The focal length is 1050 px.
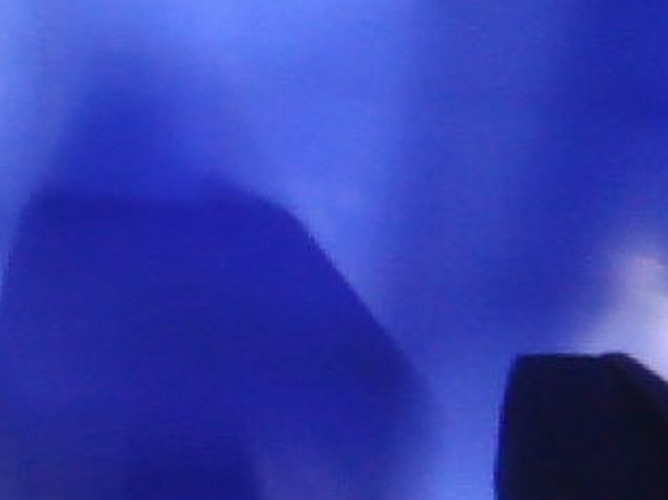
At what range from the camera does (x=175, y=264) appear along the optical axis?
17.3 centimetres

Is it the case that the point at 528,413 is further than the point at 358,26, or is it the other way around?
the point at 358,26

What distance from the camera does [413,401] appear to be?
0.625ft

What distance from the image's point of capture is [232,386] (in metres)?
0.105

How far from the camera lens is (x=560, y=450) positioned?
3.88 inches

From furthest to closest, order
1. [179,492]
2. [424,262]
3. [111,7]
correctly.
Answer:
[424,262] > [111,7] > [179,492]

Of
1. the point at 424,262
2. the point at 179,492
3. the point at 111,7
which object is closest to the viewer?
the point at 179,492

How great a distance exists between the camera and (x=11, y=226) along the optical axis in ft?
0.546

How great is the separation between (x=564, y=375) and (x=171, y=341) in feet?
0.140

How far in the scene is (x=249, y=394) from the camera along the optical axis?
10.5 centimetres

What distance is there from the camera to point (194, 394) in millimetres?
102

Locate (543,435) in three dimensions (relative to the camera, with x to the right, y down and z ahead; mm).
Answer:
(19, 17, 103)

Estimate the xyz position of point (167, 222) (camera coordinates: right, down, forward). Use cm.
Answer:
(-2.7, -0.4, 17.3)

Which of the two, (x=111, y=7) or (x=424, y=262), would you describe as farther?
(x=424, y=262)

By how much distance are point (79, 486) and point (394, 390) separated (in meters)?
0.099

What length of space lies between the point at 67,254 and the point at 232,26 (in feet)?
0.151

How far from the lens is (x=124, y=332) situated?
0.452 feet

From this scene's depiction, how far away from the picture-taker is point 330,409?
0.108 meters

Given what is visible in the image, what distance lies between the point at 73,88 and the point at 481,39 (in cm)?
6.8

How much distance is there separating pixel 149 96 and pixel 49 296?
3.6cm

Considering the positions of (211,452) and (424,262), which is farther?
(424,262)

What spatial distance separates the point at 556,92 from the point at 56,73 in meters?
0.084

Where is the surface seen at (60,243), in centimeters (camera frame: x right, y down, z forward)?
(-4.4, -0.1, 16.9)
